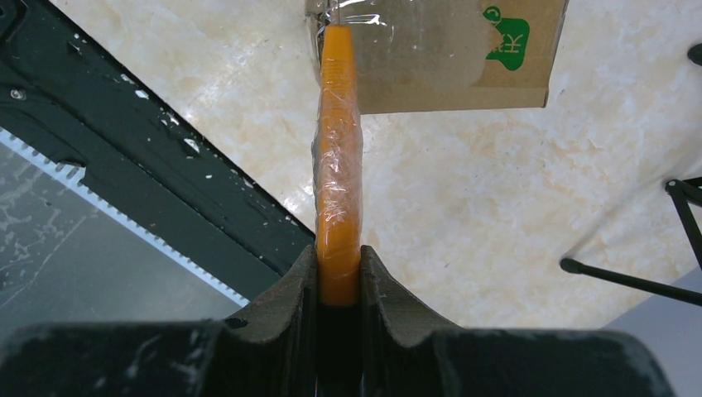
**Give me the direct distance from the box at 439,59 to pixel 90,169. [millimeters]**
345 millimetres

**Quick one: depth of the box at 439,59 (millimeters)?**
174 millimetres

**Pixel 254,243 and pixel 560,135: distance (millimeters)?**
365 millimetres

